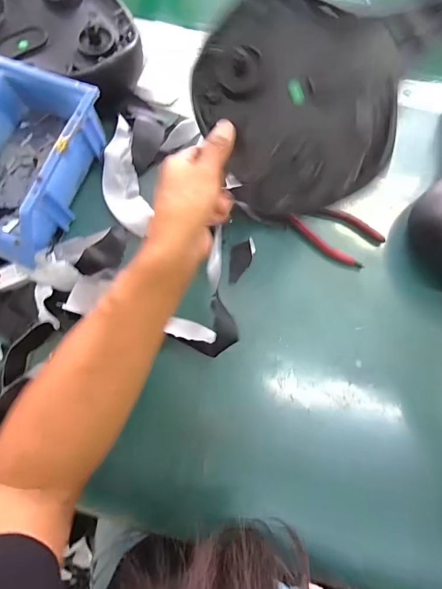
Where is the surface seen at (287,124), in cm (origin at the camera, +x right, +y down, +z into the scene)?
(5.7, -14.6, 29.3)

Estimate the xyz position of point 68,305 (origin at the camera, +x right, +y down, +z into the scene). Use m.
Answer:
(-0.142, 0.008, 0.344)

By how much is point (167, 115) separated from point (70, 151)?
0.130 meters

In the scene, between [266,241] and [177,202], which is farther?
[266,241]

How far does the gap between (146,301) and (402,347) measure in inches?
11.64

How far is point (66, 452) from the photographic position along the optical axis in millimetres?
262

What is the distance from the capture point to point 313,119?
0.286 metres

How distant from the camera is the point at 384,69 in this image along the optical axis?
26.4 centimetres

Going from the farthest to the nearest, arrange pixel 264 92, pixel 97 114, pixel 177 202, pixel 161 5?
pixel 161 5, pixel 97 114, pixel 264 92, pixel 177 202

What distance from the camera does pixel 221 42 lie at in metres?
0.276

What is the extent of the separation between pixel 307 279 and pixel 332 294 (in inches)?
1.12

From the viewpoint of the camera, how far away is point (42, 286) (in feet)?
1.222

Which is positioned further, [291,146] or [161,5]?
[161,5]

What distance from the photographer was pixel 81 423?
0.265 metres

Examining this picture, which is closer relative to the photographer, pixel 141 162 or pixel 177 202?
pixel 177 202

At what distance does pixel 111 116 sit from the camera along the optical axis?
39.6 centimetres

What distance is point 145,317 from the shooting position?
0.276m

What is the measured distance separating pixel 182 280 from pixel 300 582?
19.6cm

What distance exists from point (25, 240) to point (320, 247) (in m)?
0.287

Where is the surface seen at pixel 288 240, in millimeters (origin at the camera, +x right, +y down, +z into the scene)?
(72, -60, 384)

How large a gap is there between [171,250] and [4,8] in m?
0.369

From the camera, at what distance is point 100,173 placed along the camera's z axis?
0.390m

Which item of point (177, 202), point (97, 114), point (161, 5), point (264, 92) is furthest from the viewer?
point (161, 5)
